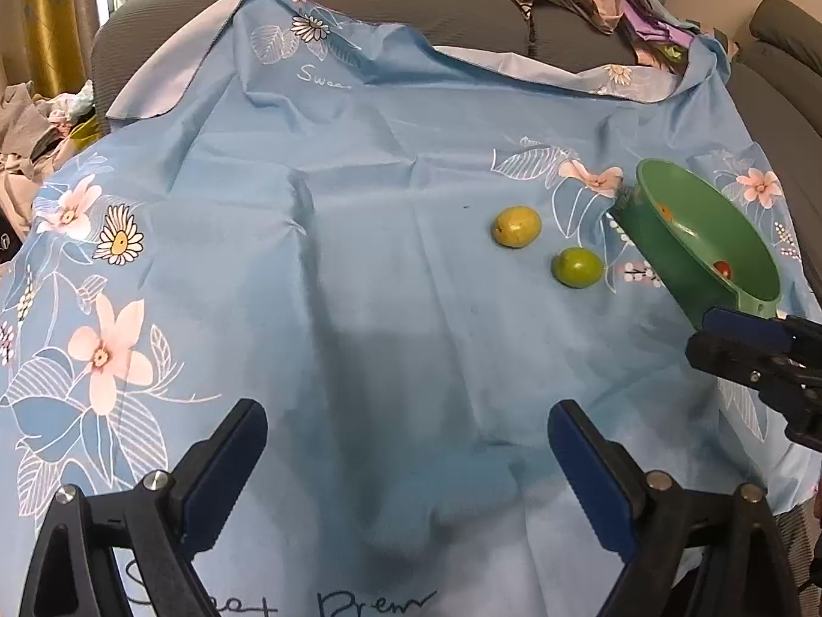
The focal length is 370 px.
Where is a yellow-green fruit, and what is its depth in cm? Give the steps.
Pixel: (517, 227)
Opposite edges: (516, 206), (516, 249)
Apparent size = 249 - 206 = 43 px
Real size ~ 3.6 cm
Depth = focal length * real size / apparent size = 370 * 3.6 / 43 = 31.0 cm
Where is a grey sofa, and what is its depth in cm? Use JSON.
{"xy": [471, 5], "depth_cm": 47.3}
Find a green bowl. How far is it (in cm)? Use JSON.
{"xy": [706, 221], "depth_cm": 34.1}
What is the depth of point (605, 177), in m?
0.363
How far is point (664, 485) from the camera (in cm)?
6.2
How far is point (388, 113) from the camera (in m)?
0.417
